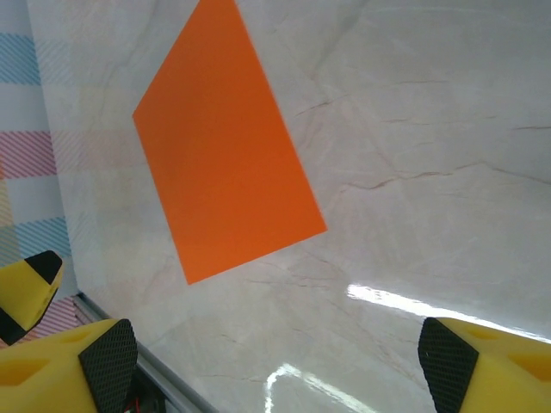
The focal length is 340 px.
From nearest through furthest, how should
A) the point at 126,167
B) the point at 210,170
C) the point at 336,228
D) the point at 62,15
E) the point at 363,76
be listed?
the point at 363,76, the point at 336,228, the point at 210,170, the point at 126,167, the point at 62,15

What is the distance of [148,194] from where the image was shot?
36.7cm

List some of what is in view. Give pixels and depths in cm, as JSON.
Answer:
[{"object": "sheet", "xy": [224, 154], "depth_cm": 25.8}]

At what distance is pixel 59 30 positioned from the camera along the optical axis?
0.48 metres

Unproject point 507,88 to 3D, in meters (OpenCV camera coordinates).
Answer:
(0.089, -0.045, 0.127)

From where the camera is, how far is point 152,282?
401 millimetres

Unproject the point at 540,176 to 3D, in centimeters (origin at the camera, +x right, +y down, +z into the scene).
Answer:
(10.0, -1.1, 12.4)

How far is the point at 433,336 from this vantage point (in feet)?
0.28

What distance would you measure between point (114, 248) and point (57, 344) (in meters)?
0.44

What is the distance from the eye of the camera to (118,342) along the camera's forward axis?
84mm

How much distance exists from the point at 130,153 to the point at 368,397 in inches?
13.09

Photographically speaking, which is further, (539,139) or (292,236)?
(292,236)

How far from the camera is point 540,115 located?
0.12m

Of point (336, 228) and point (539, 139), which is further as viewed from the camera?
point (336, 228)

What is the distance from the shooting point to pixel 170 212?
33.6 centimetres

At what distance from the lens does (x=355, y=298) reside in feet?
0.64

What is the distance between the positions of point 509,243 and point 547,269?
0.01 meters

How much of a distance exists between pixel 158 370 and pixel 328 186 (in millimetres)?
366
